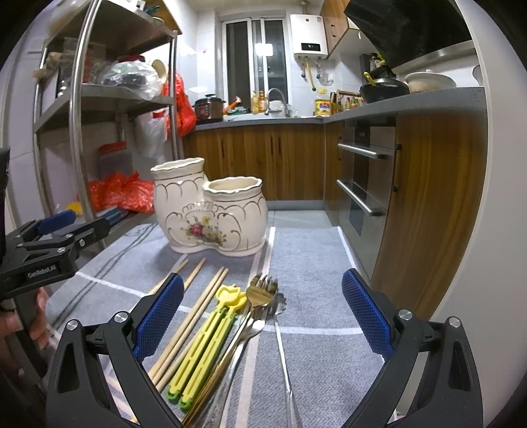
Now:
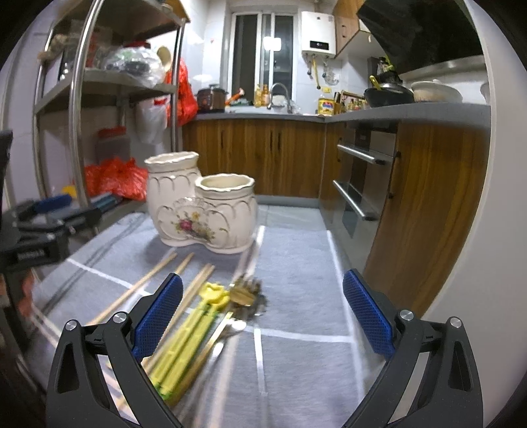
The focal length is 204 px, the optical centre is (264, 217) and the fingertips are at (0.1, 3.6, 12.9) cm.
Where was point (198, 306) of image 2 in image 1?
[215, 310]
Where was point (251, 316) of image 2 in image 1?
[271, 315]
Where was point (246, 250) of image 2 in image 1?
[258, 251]
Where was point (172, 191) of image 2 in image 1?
[180, 197]
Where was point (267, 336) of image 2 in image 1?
[288, 334]
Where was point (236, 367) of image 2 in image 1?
[259, 368]
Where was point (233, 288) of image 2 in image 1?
[250, 289]
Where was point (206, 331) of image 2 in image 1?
[225, 333]
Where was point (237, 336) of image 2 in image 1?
[258, 336]
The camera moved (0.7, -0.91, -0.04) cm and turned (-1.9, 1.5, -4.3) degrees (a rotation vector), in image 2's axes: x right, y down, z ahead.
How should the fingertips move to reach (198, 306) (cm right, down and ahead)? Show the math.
Same point in image 1: (215, 310)
Lens distortion: too large to triangulate
Estimated depth ≈ 18.6 cm
Right of the camera ≈ -6.7 cm
Down from the camera ≈ 9.1 cm
Offset = (right, down, depth) − fingertips = (-6.7, 9.1, 18.6) − (0.1, 3.6, 12.9) = (-6.8, 5.5, 5.7) cm
If I closed now, would that point be between the fingertips? no
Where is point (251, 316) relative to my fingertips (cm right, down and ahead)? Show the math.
Same point in image 1: (271, 315)
Lens distortion: small
Without the rotation = (271, 315) rotated by (1.9, -1.5, 4.3) degrees = (259, 307)
Parallax in y = 307 − 316 = -9 px, too small to triangulate
Estimated depth ≈ 18.7 cm
Right of the camera ≈ -1.3 cm
Down from the camera ≈ 9.9 cm
Offset = (right, down, depth) − fingertips = (-1.3, 9.9, 18.7) − (0.1, 3.6, 12.9) = (-1.4, 6.3, 5.8) cm
If I closed now, would that point be between the fingertips? no
